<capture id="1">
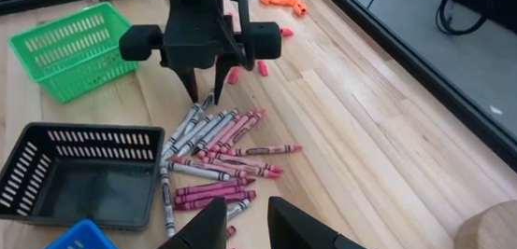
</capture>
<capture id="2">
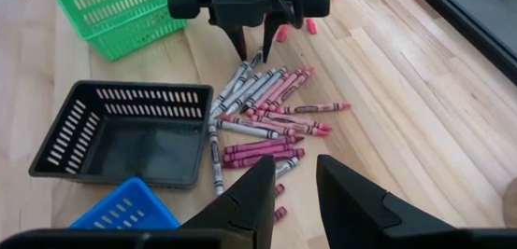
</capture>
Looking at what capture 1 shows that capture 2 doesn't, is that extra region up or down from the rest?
up

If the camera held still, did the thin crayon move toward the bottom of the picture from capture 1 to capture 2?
no

